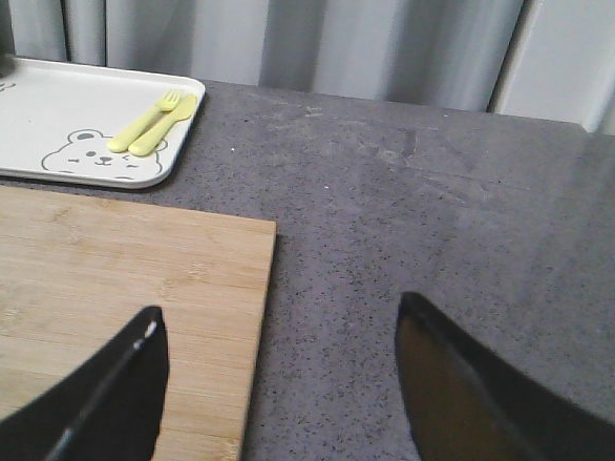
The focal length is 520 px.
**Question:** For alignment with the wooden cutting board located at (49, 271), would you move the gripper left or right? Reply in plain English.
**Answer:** Going by the photo, left.

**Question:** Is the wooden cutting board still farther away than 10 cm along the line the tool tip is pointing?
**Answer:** yep

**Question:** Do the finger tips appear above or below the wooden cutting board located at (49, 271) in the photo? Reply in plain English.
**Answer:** The finger tips appear below the wooden cutting board located at (49, 271) in the photo.

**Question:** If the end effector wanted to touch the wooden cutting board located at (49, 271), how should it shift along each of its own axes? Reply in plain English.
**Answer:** Go 16.5 cm to the left, 10.8 cm down and 22.8 cm forward.

